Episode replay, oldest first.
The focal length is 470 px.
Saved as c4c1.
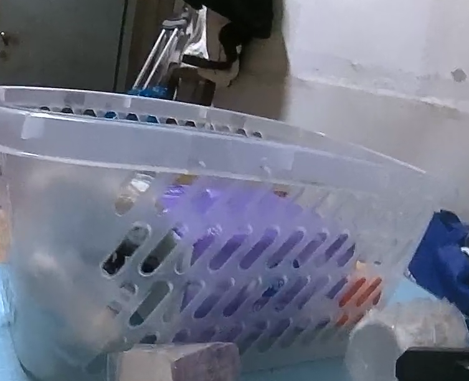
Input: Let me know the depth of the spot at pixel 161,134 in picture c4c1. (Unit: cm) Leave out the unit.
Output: 15.8
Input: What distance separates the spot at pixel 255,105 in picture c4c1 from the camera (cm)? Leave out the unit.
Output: 148.8
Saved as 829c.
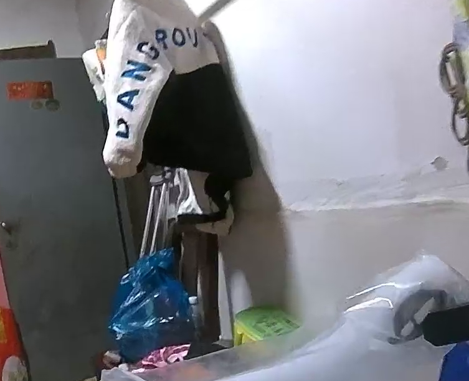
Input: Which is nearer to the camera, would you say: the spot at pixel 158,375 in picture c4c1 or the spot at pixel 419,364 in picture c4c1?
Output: spot at pixel 158,375 in picture c4c1
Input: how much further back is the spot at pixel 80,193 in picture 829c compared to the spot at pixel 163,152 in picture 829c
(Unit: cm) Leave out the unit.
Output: 129.0
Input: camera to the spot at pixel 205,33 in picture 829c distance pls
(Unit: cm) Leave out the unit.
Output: 159.0
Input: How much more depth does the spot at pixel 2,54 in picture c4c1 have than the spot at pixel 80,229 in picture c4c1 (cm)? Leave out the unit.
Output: 207.0
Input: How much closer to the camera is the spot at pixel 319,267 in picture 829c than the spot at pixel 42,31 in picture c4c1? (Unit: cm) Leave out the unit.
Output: 108.3
